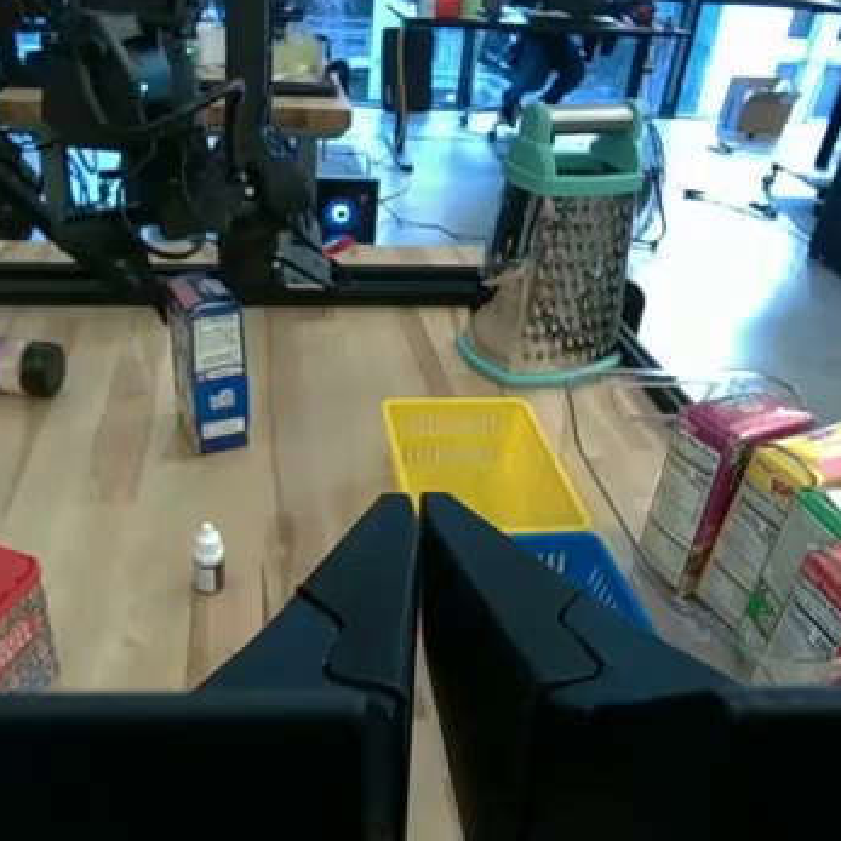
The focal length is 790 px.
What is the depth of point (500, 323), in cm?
74.4
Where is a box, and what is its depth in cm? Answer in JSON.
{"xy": [212, 367], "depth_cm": 58.2}
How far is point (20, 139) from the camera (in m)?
1.688
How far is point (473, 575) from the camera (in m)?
0.078
